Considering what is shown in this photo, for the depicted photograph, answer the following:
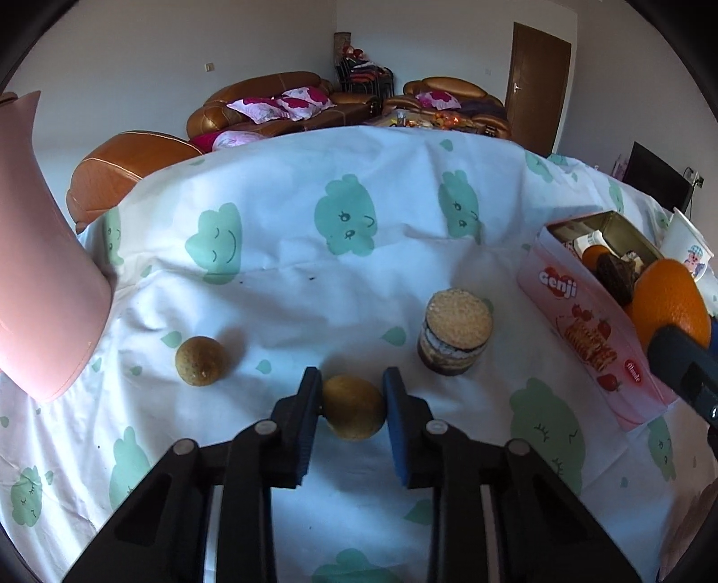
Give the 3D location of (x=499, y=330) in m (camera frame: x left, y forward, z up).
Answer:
(-0.086, 0.143, -0.014)

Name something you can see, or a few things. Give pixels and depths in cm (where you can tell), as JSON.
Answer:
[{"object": "white cup", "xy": [687, 251]}, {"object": "cloud-print cloth", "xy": [314, 269], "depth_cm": 17.6}, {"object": "pink kettle", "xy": [41, 287]}, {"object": "tin", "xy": [584, 314], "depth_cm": 12.0}, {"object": "beige lid", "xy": [456, 332], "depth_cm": 11.2}, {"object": "small brown round fruit", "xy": [355, 409], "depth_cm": 9.8}]

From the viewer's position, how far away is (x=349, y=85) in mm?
2875

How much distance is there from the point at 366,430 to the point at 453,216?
166mm

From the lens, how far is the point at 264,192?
179 mm

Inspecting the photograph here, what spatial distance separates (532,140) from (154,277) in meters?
4.675

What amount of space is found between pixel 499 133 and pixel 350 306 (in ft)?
10.997

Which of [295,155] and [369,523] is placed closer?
[369,523]

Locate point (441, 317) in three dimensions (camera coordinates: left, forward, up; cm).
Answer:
(-4.0, 11.7, -0.5)

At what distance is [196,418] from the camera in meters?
0.110

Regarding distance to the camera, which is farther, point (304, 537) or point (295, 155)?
point (295, 155)

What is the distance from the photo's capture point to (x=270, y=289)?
0.167 metres

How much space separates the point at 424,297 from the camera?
160 millimetres

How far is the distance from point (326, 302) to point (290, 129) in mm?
2028

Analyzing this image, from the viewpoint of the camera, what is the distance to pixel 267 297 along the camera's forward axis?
0.162 metres

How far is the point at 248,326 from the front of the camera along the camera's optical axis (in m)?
0.142

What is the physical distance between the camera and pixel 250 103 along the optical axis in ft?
5.366

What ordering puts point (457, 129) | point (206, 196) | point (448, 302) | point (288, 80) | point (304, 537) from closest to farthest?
point (304, 537), point (448, 302), point (206, 196), point (457, 129), point (288, 80)
